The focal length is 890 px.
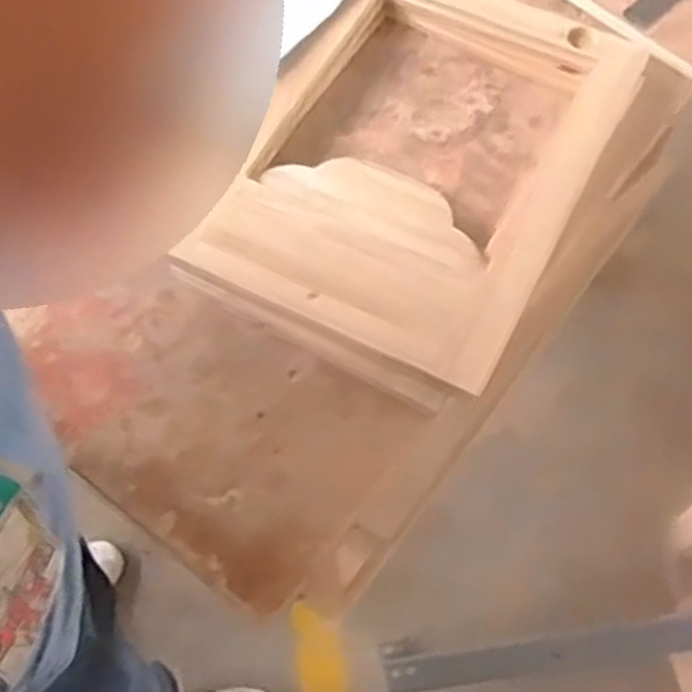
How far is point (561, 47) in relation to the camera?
102.6cm

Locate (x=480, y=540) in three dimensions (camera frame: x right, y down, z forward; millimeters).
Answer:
(256, 368, 1691)

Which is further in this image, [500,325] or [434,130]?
[434,130]

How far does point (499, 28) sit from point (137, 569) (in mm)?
1050

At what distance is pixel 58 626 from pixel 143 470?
0.159 metres

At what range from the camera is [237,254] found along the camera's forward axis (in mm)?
886

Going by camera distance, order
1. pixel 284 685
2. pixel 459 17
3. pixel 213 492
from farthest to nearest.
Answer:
pixel 284 685 > pixel 459 17 > pixel 213 492

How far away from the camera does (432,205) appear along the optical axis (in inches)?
35.37

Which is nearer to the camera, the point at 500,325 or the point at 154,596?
the point at 500,325

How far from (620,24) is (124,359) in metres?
0.692

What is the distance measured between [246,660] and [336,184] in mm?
890

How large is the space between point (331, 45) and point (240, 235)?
0.266 metres

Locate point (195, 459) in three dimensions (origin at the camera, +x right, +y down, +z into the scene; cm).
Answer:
(-13.7, 10.4, 82.0)

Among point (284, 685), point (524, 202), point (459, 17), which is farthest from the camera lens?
point (284, 685)

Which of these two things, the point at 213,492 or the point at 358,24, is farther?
the point at 358,24

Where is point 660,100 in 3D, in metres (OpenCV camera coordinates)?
(0.362, -0.283, 1.022)

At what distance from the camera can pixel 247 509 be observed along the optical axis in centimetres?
79.7

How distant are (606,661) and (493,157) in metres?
0.772

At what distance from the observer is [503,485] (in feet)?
5.479

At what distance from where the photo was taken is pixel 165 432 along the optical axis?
0.829m

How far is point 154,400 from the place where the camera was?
0.842 meters

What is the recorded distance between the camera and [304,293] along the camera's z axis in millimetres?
877

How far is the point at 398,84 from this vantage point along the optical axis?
103.7 cm
